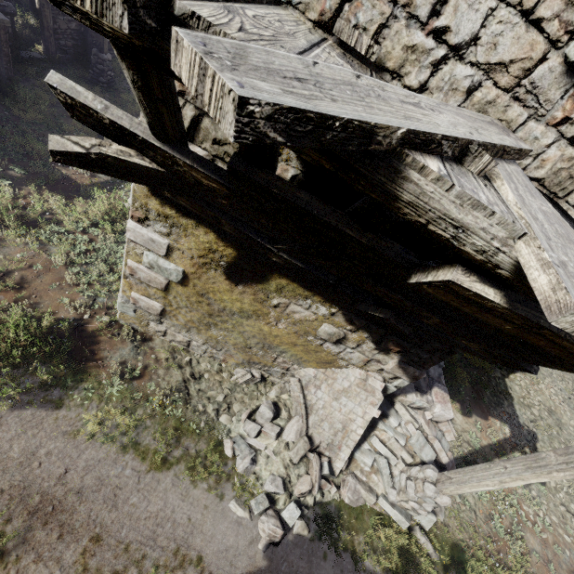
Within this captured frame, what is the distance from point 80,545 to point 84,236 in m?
6.60

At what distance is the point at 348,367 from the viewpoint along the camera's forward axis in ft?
20.1

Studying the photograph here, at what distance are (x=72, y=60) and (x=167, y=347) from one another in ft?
49.8

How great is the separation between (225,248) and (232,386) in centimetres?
360

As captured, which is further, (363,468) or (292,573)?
(363,468)

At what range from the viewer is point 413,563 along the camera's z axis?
576cm

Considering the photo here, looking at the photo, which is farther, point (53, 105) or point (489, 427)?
point (53, 105)

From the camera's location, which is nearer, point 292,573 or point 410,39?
point 410,39

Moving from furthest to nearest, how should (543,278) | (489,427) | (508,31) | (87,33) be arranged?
(87,33)
(489,427)
(508,31)
(543,278)

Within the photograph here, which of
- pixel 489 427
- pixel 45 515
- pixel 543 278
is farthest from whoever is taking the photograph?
pixel 489 427

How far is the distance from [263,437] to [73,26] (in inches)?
710

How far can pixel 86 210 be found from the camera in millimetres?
8243

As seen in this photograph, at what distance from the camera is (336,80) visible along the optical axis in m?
1.30

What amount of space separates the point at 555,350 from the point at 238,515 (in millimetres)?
5344

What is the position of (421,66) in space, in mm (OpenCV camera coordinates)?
(1244, -2040, 2748)

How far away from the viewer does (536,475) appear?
175 inches

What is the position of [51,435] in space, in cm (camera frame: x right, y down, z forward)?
(-390, 246, 496)

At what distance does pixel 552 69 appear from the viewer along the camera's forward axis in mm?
2579

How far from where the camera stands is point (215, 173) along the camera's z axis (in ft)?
8.53

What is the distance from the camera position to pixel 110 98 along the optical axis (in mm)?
12928

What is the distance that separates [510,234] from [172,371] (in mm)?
6510

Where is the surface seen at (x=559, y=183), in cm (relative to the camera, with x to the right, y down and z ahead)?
(291, -110, 315)

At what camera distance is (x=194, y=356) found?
6921 mm
